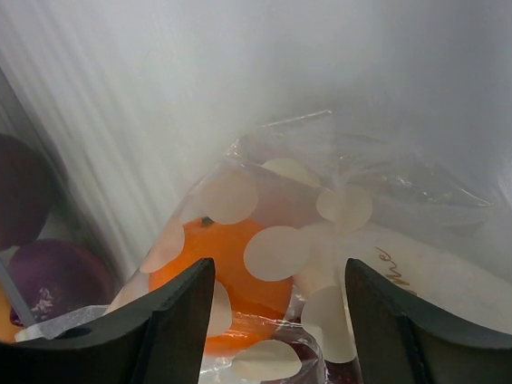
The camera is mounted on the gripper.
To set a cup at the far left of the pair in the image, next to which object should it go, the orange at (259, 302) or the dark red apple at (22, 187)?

The dark red apple.

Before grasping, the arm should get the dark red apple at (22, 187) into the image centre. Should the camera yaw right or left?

Left.

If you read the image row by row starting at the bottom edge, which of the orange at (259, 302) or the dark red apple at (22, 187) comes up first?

The orange.

